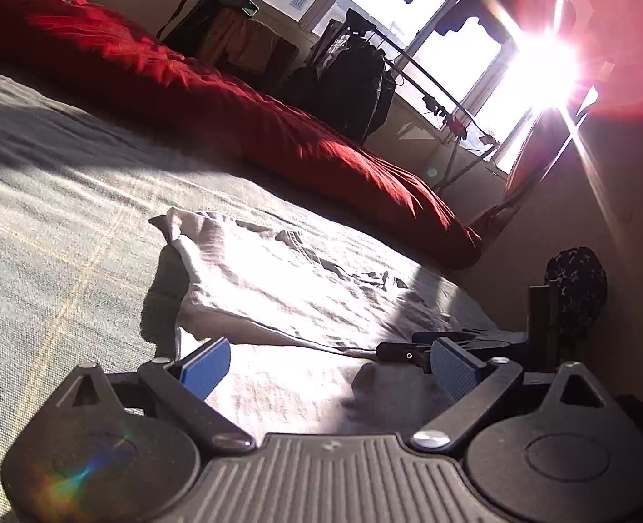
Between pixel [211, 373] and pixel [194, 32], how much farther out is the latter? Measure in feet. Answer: 3.9ft
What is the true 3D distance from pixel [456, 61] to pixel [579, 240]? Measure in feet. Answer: 6.4ft
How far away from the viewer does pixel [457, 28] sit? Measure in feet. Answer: 5.8ft
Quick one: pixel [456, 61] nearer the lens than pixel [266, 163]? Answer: No
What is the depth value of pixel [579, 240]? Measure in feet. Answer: 4.8ft
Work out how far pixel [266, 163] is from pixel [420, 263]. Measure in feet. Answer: 1.5ft
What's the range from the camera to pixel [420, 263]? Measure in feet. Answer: 2.7ft
